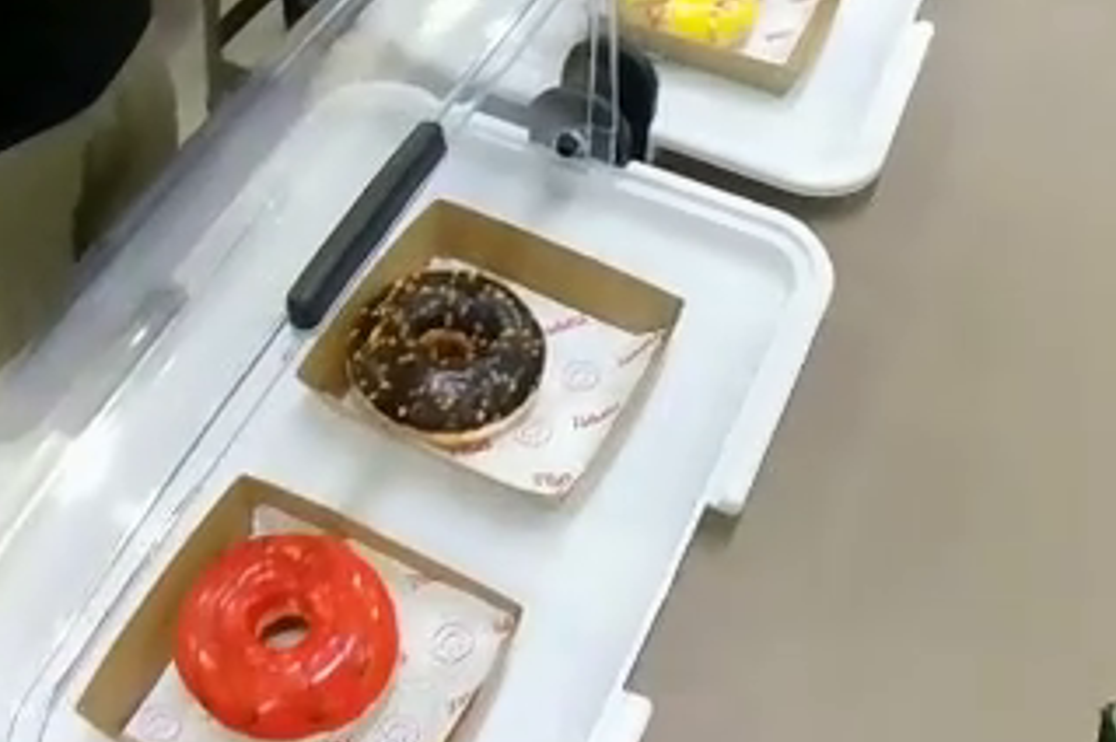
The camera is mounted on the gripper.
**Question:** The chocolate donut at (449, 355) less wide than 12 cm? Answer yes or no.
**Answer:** Yes.

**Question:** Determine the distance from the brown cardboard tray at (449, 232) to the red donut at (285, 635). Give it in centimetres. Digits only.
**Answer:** 22.6

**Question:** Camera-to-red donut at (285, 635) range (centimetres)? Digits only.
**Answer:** 51.7

